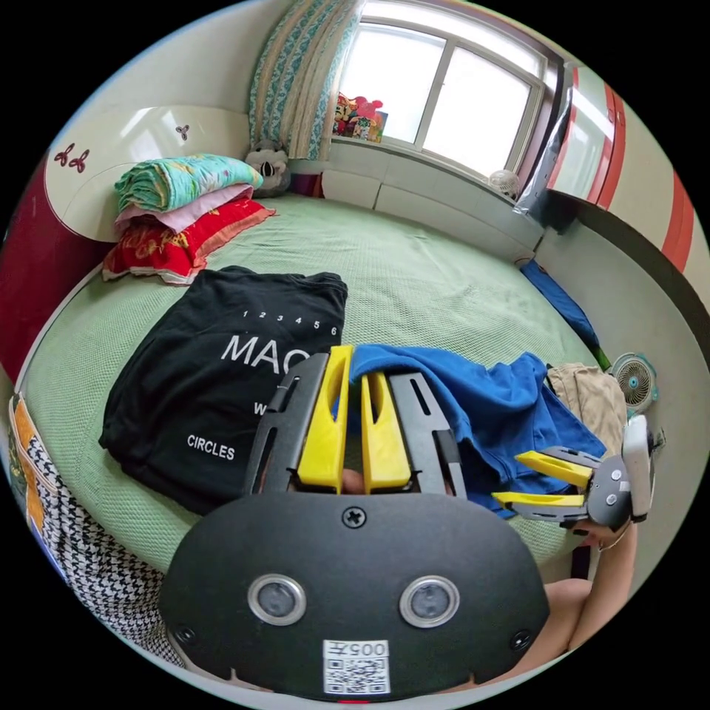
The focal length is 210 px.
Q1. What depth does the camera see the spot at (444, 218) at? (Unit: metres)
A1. roughly 1.360 metres

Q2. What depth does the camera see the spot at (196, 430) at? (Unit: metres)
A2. roughly 0.213 metres

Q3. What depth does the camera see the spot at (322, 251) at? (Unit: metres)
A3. roughly 0.682 metres

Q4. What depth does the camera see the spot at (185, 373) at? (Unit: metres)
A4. roughly 0.233 metres

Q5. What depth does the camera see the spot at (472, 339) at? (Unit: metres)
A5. roughly 0.519 metres

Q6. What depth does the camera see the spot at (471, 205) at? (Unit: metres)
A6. roughly 1.241 metres

